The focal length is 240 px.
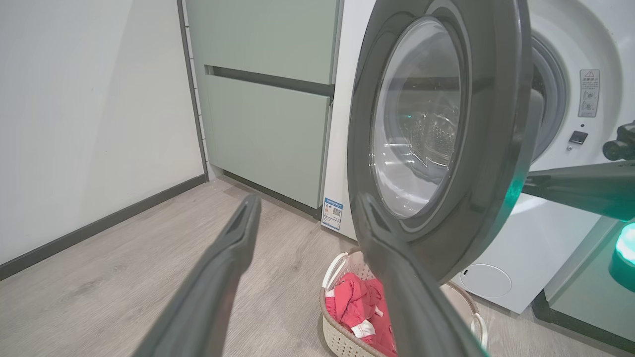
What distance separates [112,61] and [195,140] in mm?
391

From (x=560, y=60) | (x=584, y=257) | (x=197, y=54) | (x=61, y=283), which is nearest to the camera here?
(x=560, y=60)

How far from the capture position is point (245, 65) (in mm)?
751

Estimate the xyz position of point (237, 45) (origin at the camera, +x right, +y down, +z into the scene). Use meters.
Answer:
(-0.243, -0.380, 0.736)

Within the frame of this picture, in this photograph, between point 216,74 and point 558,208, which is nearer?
point 558,208

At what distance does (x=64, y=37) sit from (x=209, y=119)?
1.526 ft

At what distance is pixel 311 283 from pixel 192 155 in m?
0.73

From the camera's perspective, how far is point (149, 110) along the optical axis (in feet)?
2.72

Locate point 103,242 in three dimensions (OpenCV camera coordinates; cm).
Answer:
(-70.7, 23.7, 78.0)

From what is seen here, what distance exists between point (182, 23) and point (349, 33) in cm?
61.8

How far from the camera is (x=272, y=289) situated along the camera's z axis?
0.67 meters

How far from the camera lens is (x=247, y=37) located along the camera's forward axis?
702 millimetres

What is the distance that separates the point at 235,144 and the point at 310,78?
17.57 inches

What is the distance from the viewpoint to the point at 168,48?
0.81 meters

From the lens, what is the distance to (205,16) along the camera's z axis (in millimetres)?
759

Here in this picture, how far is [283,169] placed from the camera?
33.89 inches

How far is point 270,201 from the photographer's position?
103.0 cm

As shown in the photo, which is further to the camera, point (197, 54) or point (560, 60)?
point (197, 54)

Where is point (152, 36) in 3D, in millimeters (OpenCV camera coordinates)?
(-523, -426, 755)

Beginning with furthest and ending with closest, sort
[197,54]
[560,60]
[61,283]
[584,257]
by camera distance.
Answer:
[197,54] > [61,283] > [584,257] > [560,60]

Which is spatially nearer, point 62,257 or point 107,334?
point 107,334

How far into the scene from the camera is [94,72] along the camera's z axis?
66.6 centimetres

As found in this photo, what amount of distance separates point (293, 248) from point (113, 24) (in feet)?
2.78
